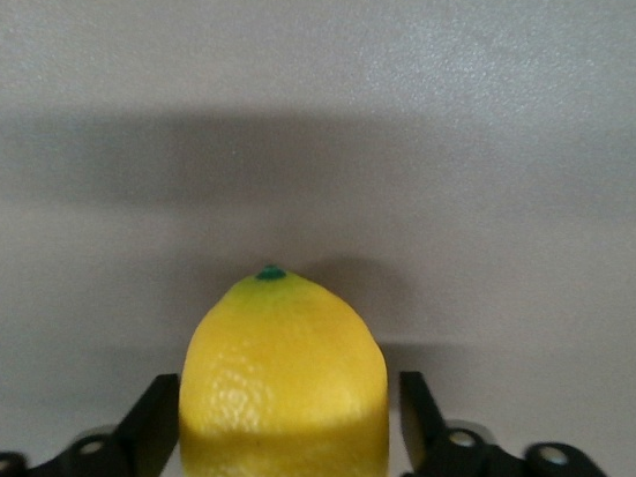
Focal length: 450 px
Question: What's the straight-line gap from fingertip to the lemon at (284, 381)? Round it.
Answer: 2 in

